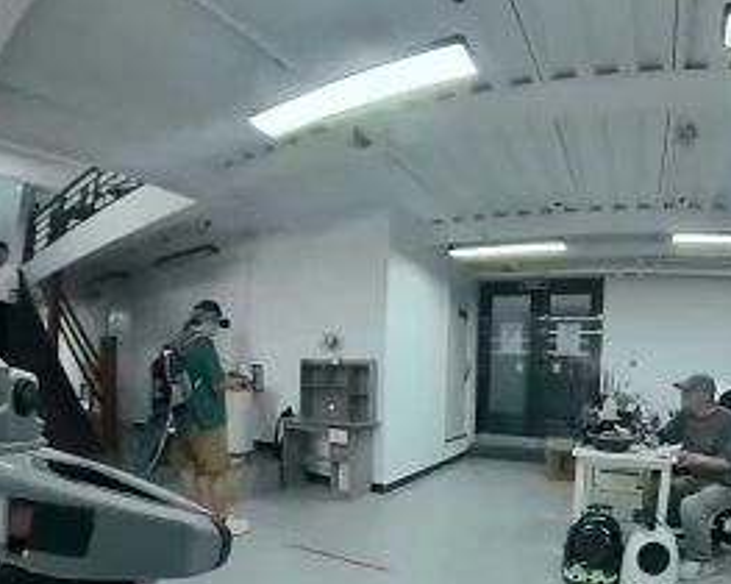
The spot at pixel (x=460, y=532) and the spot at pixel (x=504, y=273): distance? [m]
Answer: 3.74 meters
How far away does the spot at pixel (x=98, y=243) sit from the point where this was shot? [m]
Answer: 5.18 meters
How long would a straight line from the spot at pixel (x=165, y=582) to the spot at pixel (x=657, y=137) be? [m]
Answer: 4.38 meters
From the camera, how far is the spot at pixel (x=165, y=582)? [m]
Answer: 2.08 meters
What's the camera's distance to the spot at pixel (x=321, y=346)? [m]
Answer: 4.46 meters
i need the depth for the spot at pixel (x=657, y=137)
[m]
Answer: 2.65 meters
